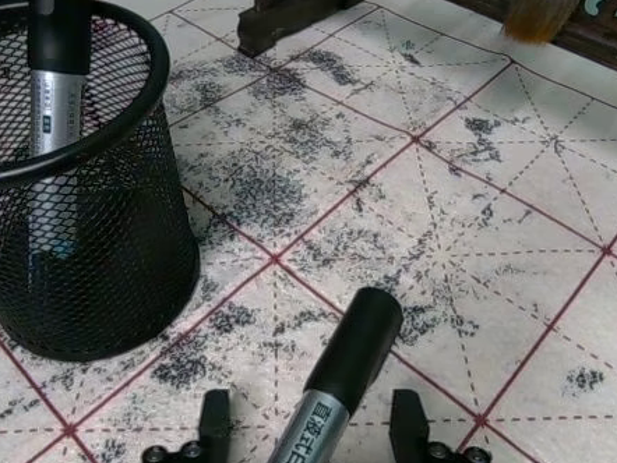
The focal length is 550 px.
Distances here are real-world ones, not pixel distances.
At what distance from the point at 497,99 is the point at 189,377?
0.726 feet

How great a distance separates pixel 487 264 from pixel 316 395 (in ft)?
0.324

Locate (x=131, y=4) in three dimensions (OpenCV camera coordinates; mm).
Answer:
(-120, -154, 369)

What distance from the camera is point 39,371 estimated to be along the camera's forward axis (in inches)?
7.73

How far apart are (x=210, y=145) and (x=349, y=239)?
90 mm

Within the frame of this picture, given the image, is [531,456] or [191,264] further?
[191,264]

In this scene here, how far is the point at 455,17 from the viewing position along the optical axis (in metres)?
0.362

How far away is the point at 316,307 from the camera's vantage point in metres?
0.218

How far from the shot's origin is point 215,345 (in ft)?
0.677

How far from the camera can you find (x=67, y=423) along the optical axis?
0.185m

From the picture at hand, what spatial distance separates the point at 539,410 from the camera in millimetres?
193

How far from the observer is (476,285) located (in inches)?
8.90

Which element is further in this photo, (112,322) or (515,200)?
(515,200)

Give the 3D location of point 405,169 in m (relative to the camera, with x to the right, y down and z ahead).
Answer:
(0.047, -0.030, 0.269)

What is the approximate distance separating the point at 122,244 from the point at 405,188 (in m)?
0.139

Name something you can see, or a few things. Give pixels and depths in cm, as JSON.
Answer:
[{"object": "pen holder", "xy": [108, 268], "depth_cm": 17.1}, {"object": "marker", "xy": [323, 395], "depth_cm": 17.8}]

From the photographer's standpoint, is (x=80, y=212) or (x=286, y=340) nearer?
(x=80, y=212)

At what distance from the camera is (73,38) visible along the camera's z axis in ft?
0.536
